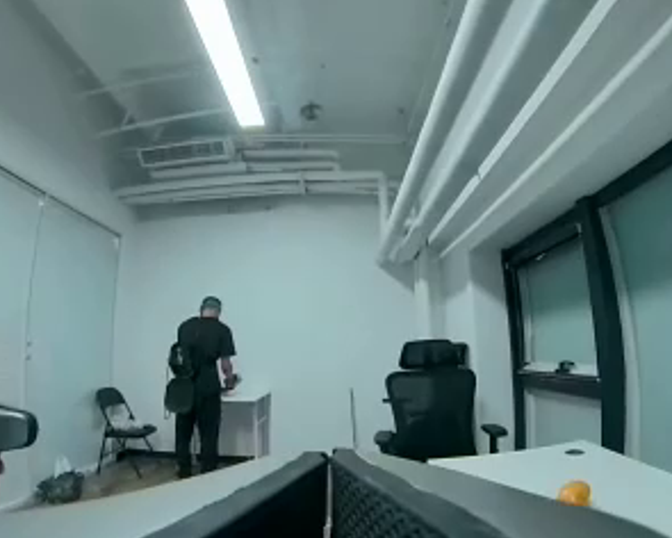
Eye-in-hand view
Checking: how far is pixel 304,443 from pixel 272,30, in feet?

11.8ft

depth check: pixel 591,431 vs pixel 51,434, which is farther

pixel 51,434

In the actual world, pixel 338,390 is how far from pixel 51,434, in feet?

8.4ft

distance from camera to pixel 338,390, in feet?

10.7ft

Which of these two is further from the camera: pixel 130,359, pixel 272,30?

pixel 130,359

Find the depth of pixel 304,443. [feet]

10.3ft

